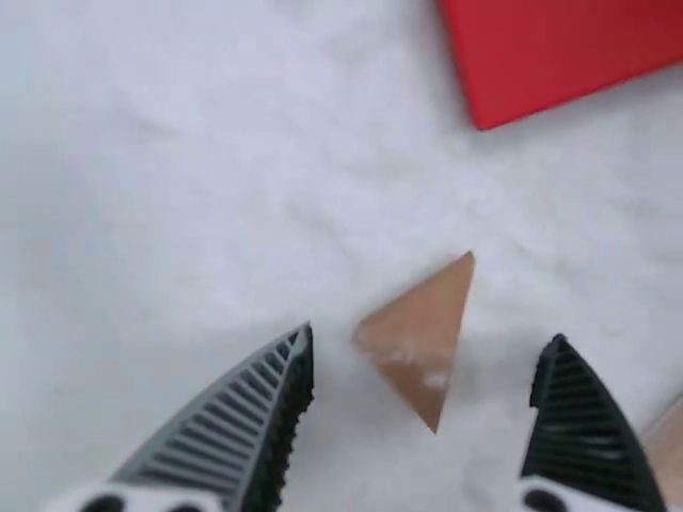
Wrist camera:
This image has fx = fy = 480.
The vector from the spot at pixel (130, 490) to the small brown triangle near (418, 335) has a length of 0.07 meters.
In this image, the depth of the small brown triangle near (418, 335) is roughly 0.12 meters.
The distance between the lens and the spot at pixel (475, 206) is 0.11 meters.
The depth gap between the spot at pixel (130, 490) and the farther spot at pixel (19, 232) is 0.05 meters.
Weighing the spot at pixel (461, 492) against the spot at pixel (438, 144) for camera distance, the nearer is the spot at pixel (438, 144).
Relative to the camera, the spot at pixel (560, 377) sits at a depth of 0.10 meters.
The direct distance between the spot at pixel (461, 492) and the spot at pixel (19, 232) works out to 0.14 meters.
